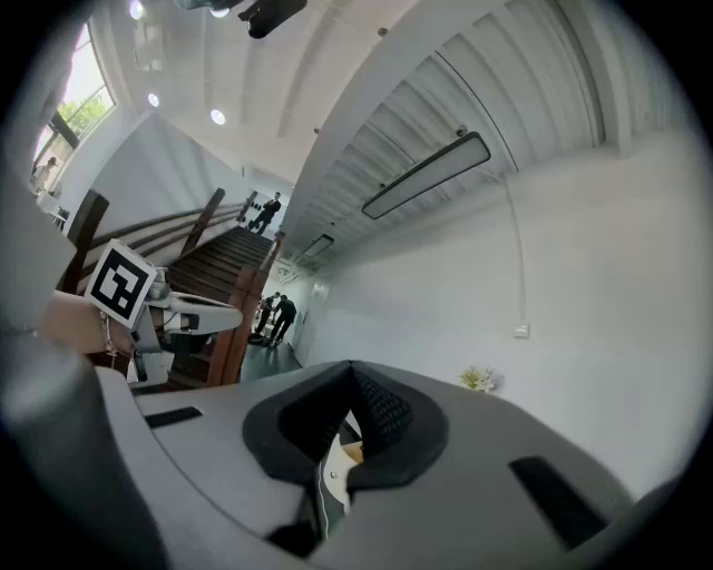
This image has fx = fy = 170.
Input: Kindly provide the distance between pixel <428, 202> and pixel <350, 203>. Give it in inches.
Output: Around 39.5 in.
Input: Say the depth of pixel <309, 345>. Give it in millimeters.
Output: Its depth is about 3306 mm.
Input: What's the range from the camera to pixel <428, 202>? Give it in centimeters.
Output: Estimated at 173.8 cm.
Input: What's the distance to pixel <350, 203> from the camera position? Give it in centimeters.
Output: Its depth is about 215.5 cm.
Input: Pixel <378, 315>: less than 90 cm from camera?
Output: nope
